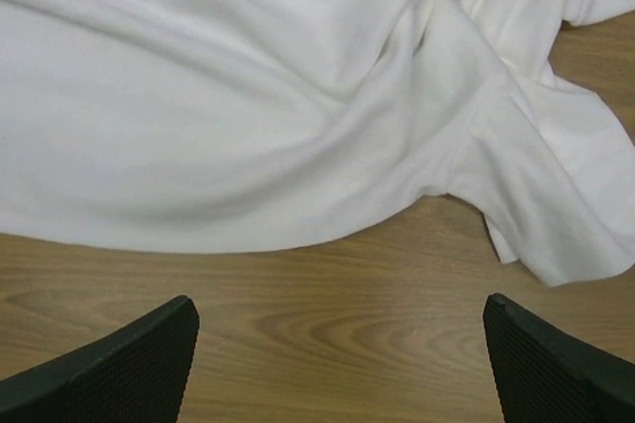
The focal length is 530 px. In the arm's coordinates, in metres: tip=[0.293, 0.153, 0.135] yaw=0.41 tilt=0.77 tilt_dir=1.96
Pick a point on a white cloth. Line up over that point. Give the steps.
White cloth: pixel (158, 81)
Where the gripper would land: (340, 253)
Gap right in the image ≈ -0.088 m
Gap up in the image ≈ 0.086 m
Image right, in the arm's axes = (cos(yaw), sin(yaw)) = (cos(0.41), sin(0.41)) = (0.917, 0.399)
Image up, in the arm's axes = (-sin(yaw), cos(yaw)) = (-0.399, 0.917)
Move = gap right × image right + gap up × image up = -0.088 × (0.917, 0.399) + 0.086 × (-0.399, 0.917) = (-0.115, 0.044) m
Goal = tip + move = (0.293, 0.153) + (-0.115, 0.044) = (0.178, 0.197) m
Length of the move = √((-0.115)² + 0.044²) = 0.123 m
Lined up before moving (within 0.02 m)? 0.123 ≥ 0.02, so no
